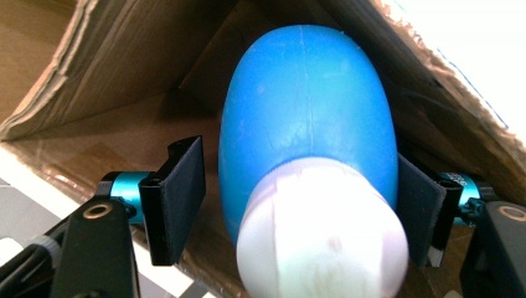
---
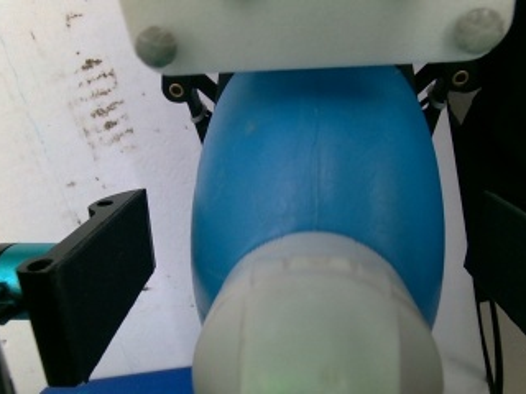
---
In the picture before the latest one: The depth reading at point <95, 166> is 4 inches.
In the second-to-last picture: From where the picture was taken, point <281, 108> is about 3 inches away.
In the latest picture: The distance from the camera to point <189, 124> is 11 inches.
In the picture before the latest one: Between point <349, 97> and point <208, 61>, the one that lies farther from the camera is point <208, 61>.
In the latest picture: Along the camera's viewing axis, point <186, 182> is 11 inches out.
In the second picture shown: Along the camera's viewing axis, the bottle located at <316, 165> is 3 inches out.
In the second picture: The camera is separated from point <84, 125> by 11 inches.
